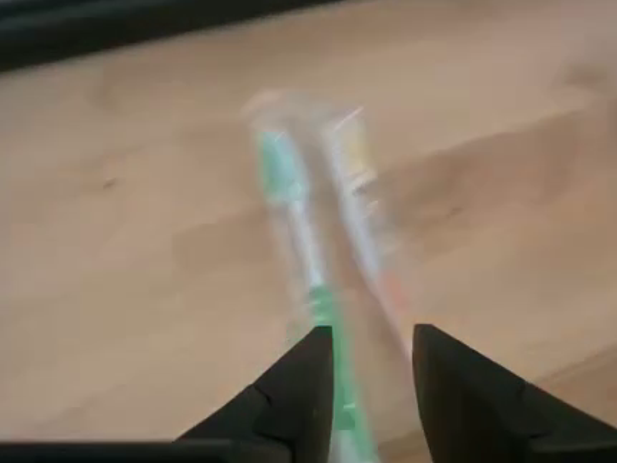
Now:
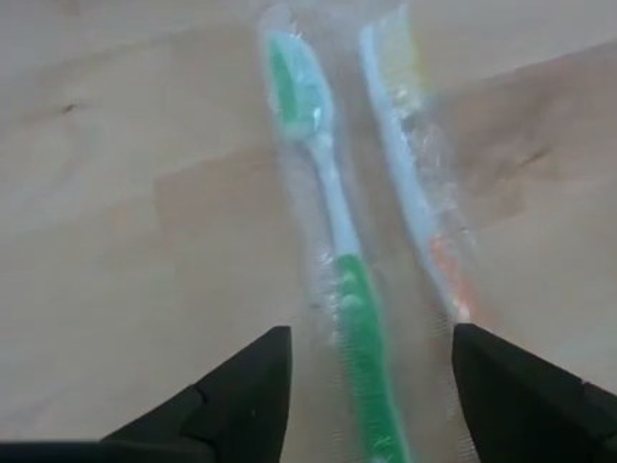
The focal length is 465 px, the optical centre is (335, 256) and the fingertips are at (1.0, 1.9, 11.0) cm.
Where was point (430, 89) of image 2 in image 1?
[374, 168]
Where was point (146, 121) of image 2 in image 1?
[168, 193]
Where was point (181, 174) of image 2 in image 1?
[194, 230]
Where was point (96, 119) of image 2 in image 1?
[129, 192]
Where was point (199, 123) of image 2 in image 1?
[208, 194]
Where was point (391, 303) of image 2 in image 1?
[350, 319]
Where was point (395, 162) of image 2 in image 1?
[351, 220]
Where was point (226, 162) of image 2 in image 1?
[229, 221]
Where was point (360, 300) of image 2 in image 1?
[327, 317]
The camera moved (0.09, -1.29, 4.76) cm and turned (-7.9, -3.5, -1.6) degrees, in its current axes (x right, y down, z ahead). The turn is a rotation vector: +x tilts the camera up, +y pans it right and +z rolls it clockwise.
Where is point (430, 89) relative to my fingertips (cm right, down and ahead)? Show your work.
In image 1: (374, 168)
Lens distortion: small
With the camera's turn undone = (374, 168) rotated by (7.9, 3.5, 1.6) degrees = (408, 100)
Disparity in x = 408 - 430 = -22 px
Pixels from centre = 408 - 335 = 73 px
Depth = (focal length * move right - pixels from centre * move ahead) / disparity = (465 * 0.09 - 73 * 4.76) / (-22) = (41.85 - 347.48) / (-22) = -305.63 / (-22) = 13.9 cm
Right of the camera = (x - centre x) * depth / focal length = (430 - 335) * 13.9 / 465 = 2.8 cm
Down from the camera = (y - centre y) * depth / focal length = (89 - 256) * 13.9 / 465 = -5.0 cm
Offset = (right, down, depth) - fingertips = (2.8, -5.0, 13.9) - (1.0, 1.9, 11.0) = (1.8, -6.9, 2.9) cm
Is that point where the fingertips would close? no
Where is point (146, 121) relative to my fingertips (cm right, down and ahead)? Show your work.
In image 1: (168, 193)
Lens distortion: small
With the camera's turn undone = (168, 193) rotated by (7.9, 3.5, 1.6) degrees = (198, 124)
Disparity in x = 198 - 146 = 52 px
Pixels from centre = 198 - 335 = -137 px
Depth = (focal length * move right - pixels from centre * move ahead) / disparity = (465 * 0.09 - (-137) * 4.76) / 52 = (41.85 - (-652.12)) / 52 = 693.97 / 52 = 13.3 cm
Right of the camera = (x - centre x) * depth / focal length = (146 - 335) * 13.3 / 465 = -5.4 cm
Down from the camera = (y - centre y) * depth / focal length = (121 - 256) * 13.3 / 465 = -3.9 cm
Offset = (right, down, depth) - fingertips = (-5.4, -3.9, 13.3) - (1.0, 1.9, 11.0) = (-6.4, -5.8, 2.3) cm
Is that point where the fingertips would close? no
